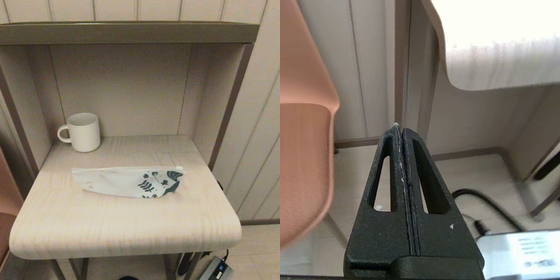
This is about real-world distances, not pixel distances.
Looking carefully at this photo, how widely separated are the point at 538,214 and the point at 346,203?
2.416ft

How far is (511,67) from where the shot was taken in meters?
0.31

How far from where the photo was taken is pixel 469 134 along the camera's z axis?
40.31 inches

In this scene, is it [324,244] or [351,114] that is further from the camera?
[351,114]

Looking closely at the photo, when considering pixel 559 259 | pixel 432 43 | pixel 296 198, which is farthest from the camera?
pixel 559 259

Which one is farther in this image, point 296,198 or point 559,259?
point 559,259

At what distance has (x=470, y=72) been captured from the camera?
30.4 centimetres

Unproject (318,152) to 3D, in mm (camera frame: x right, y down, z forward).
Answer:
(-232, 29, 551)

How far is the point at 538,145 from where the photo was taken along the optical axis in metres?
0.94

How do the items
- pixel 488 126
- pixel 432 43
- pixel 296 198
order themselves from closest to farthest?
pixel 432 43
pixel 296 198
pixel 488 126

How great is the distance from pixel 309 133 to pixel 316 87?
0.15 metres

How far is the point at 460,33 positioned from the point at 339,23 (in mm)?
513

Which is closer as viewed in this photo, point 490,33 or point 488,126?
point 490,33

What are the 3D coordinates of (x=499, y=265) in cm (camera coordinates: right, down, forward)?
(18.1, 29.5, 62.4)

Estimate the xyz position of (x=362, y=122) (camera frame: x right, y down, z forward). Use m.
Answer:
(-0.252, -0.074, 1.085)

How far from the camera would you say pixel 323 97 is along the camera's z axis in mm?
674

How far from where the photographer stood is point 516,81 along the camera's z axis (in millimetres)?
330

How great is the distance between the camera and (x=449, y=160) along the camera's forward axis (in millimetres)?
1132

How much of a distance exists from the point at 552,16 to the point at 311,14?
57.4cm

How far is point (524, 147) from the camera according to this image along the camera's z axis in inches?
40.35

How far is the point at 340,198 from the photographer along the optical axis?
982 mm

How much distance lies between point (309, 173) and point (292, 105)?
21.2 centimetres

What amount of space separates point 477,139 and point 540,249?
491 mm
